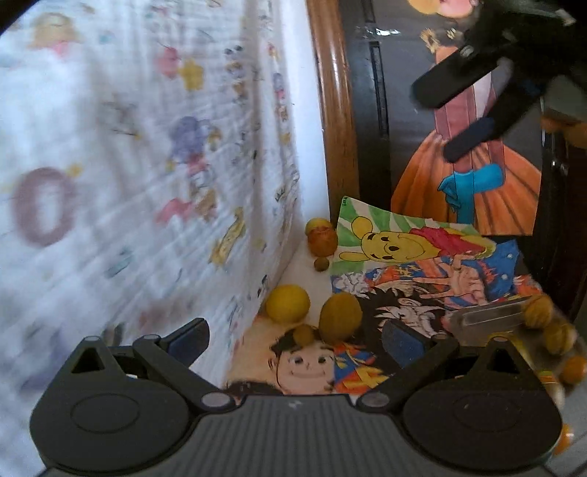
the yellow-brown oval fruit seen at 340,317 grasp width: 2.7 inches
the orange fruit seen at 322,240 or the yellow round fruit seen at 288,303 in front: the yellow round fruit
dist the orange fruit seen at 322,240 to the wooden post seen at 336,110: 11.7 inches
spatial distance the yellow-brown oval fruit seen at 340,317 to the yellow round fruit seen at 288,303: 3.0 inches
